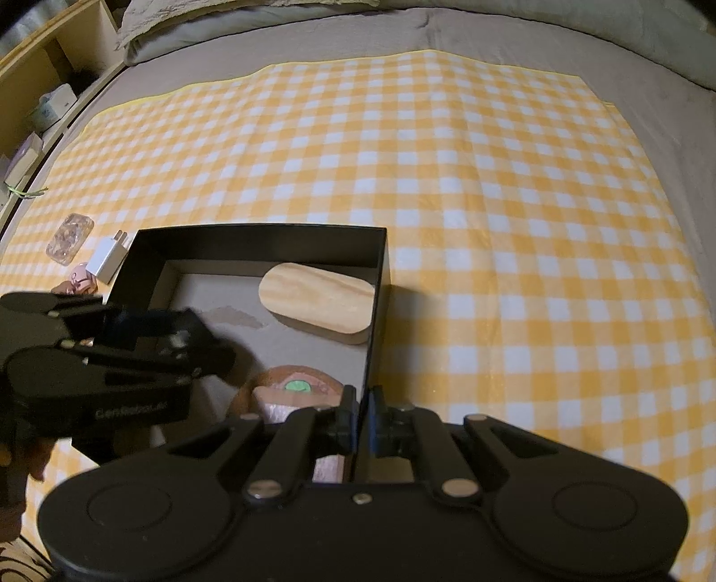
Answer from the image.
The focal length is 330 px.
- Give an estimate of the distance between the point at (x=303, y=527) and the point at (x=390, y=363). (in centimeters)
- 18.1 cm
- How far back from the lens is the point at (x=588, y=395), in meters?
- I'd estimate 0.196 m.
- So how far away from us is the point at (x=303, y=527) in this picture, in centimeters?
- Roughly 4.4 cm from the viewpoint.
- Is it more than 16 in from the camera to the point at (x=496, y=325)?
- Nope
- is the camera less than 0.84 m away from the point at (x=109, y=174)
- Yep
